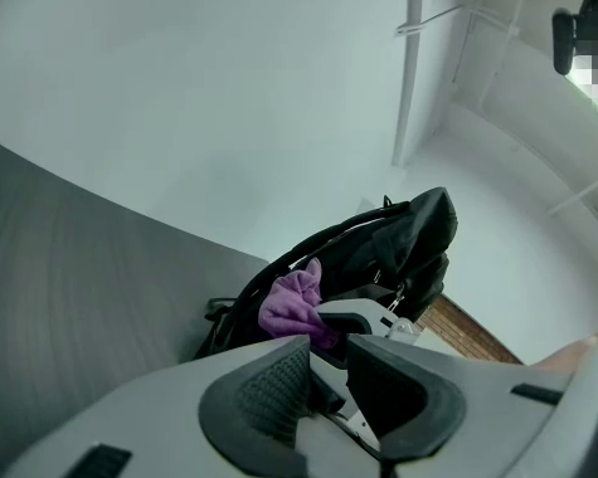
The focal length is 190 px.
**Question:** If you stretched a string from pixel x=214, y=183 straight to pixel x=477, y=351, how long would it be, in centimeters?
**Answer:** 242.9

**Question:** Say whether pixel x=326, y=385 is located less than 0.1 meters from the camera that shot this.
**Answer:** No.

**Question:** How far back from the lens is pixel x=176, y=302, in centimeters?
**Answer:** 31.7

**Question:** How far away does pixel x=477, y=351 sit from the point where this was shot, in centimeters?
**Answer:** 119.0

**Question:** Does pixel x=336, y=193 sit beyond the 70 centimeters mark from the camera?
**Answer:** Yes.

